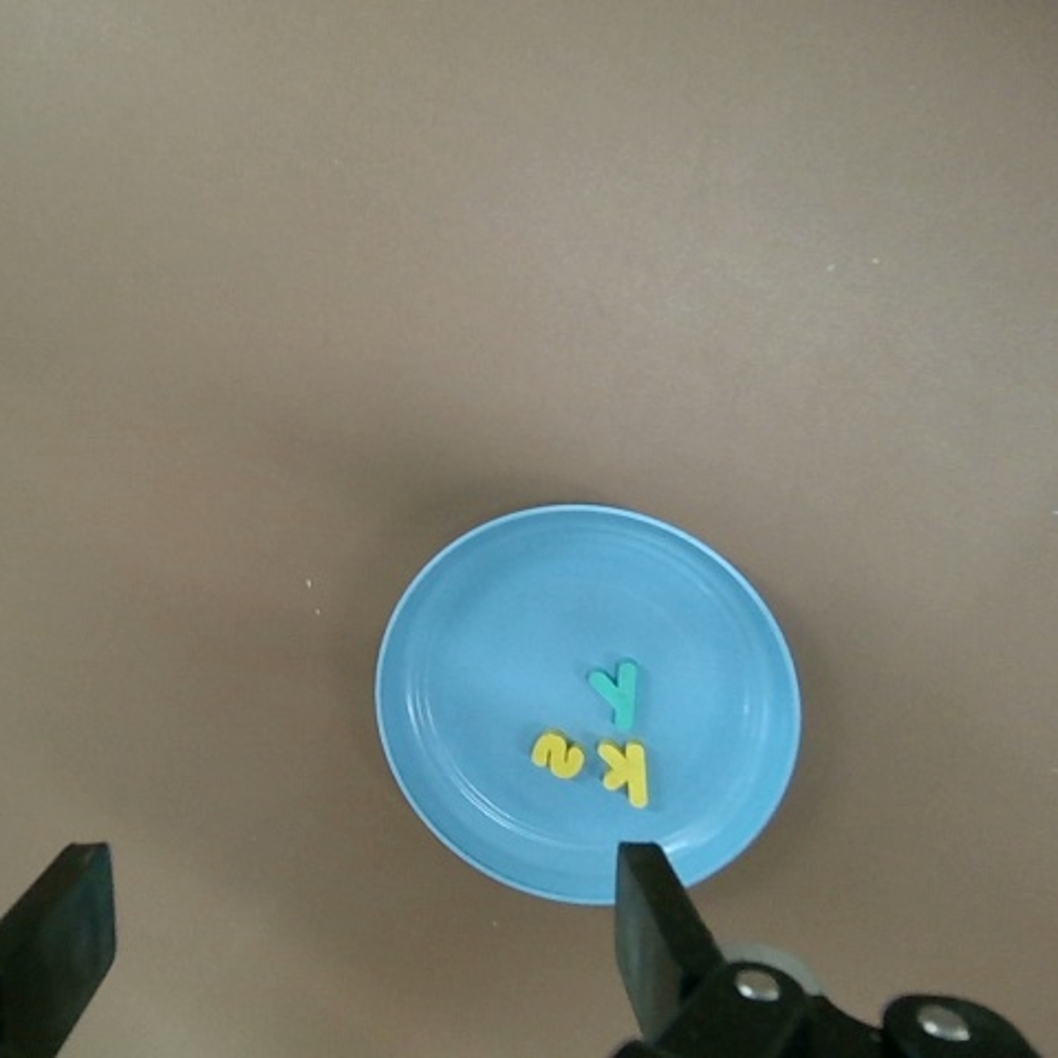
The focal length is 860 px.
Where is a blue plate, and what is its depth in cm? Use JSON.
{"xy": [554, 596], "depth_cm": 41.4}
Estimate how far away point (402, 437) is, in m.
0.42
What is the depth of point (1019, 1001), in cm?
39.5
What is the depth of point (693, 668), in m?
0.40
